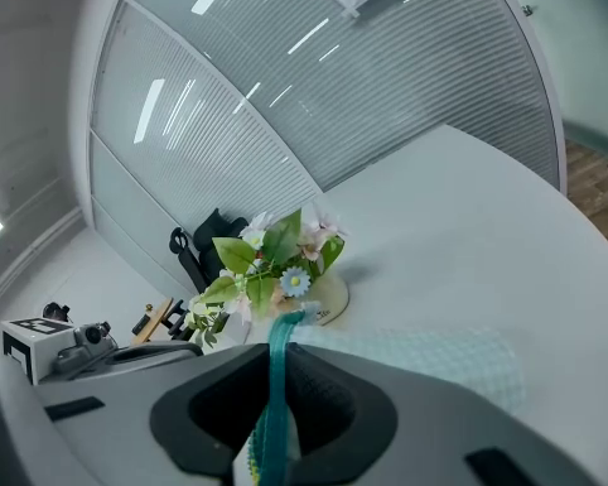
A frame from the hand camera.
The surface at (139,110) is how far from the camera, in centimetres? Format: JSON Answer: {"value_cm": 76.5}
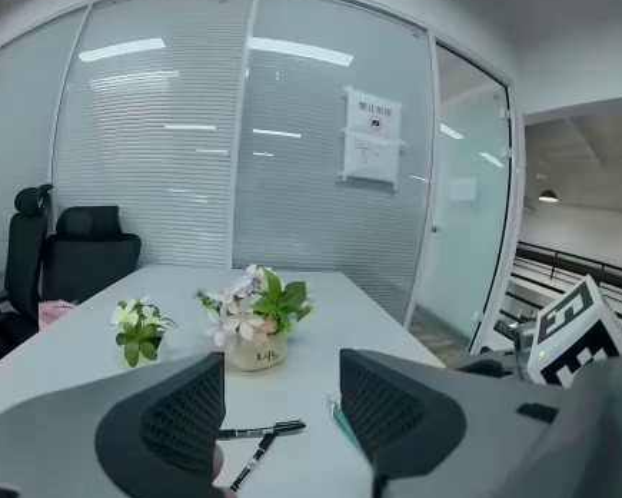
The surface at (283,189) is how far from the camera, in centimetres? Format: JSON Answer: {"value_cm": 101.4}
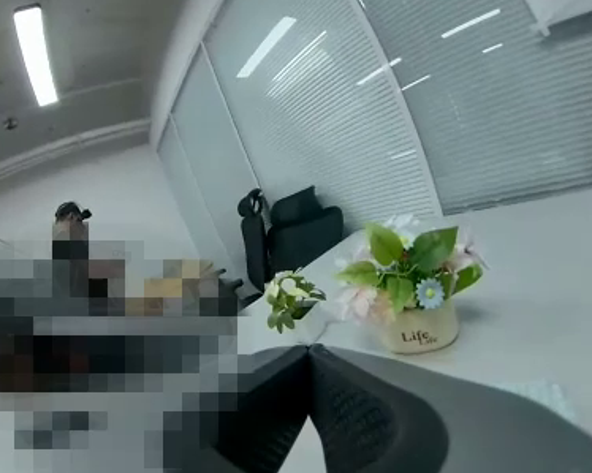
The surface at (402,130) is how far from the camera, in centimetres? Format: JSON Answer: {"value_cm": 81.9}
